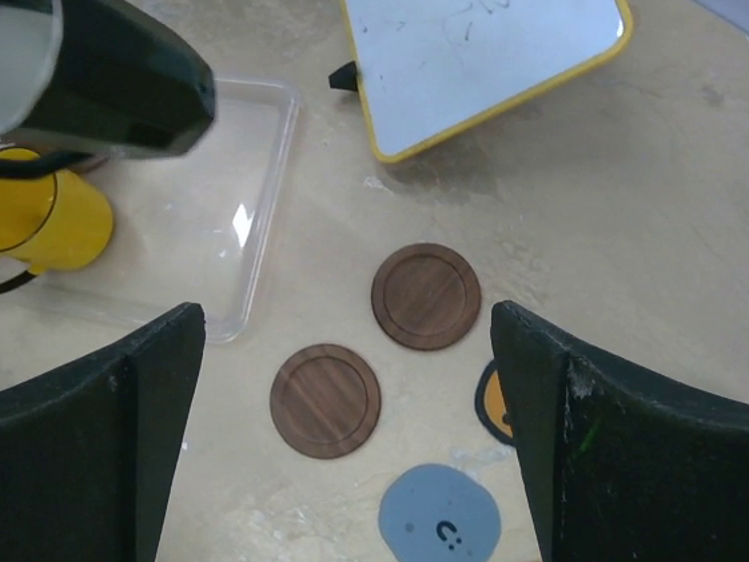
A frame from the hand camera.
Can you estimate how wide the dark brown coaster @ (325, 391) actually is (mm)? 88 mm
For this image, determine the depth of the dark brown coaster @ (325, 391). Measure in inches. 16.8 in
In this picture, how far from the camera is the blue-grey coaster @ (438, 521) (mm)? 397 mm
